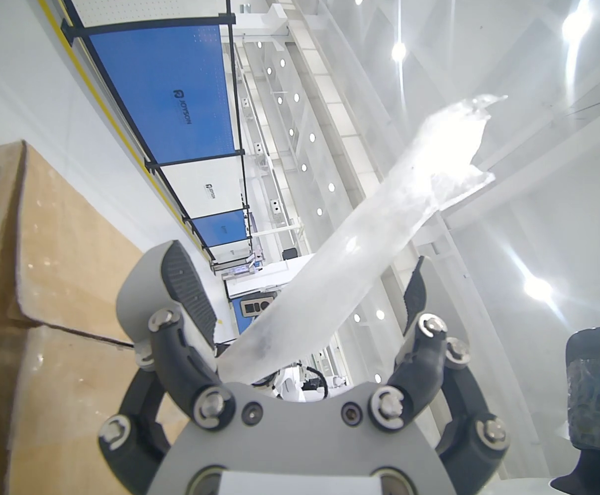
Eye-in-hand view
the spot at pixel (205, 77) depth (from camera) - 2.05m
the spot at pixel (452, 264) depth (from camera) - 4.72m
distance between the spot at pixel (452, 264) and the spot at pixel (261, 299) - 5.34m
